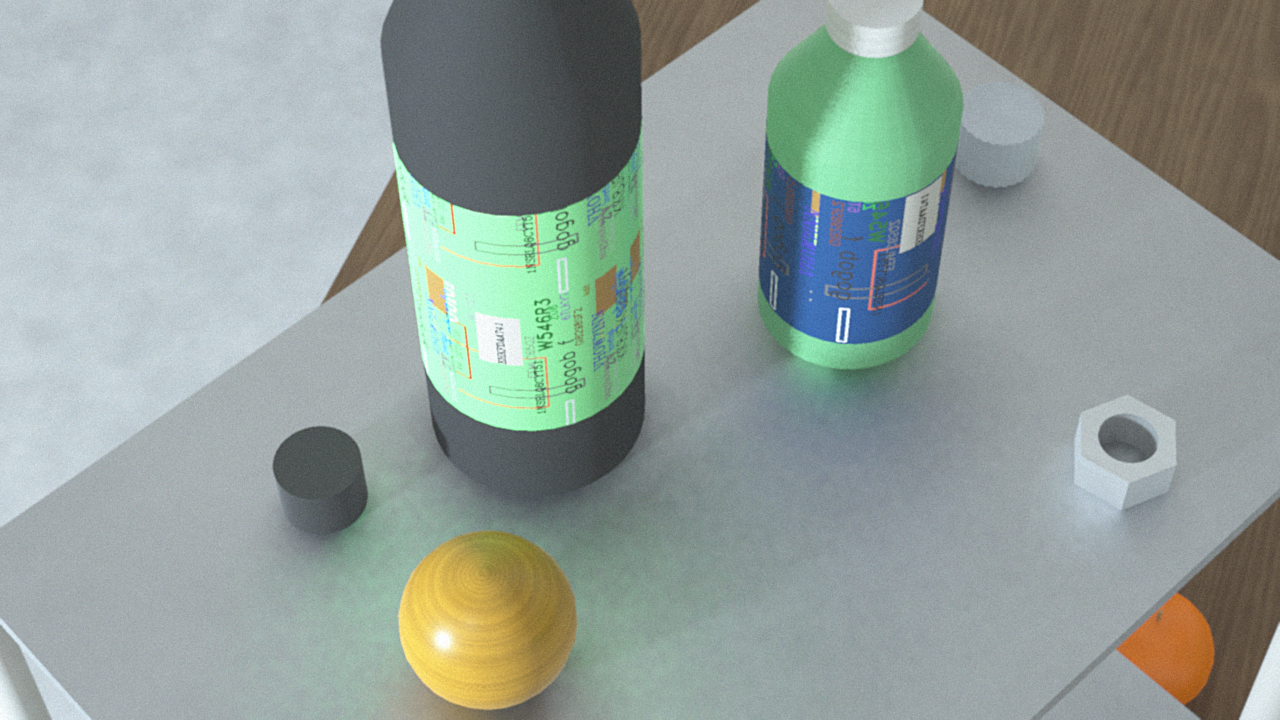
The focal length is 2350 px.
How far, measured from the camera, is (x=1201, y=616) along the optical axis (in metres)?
1.438

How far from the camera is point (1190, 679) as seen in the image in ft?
4.655

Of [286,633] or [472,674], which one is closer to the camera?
[472,674]

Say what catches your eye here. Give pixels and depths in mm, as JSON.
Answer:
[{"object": "bottle", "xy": [857, 185], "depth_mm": 764}, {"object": "ball", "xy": [488, 620], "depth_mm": 723}]

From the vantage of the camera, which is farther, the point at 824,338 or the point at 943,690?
the point at 824,338

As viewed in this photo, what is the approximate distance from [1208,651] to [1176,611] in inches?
1.23

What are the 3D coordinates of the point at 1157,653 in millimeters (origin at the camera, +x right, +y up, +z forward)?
(310, -176, 1412)

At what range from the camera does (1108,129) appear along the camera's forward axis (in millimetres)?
1755

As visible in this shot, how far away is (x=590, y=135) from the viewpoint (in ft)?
2.217

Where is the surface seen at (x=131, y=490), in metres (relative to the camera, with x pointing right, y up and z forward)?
(-0.176, -0.045, 0.816)

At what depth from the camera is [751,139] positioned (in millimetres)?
910

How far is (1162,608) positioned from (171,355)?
4.262 ft

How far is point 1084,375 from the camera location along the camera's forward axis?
0.841 m

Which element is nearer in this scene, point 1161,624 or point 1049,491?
point 1049,491

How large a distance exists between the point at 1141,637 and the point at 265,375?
737mm

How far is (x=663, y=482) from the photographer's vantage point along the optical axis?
2.676 feet

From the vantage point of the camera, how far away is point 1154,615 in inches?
56.02

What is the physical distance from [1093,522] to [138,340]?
5.840 feet
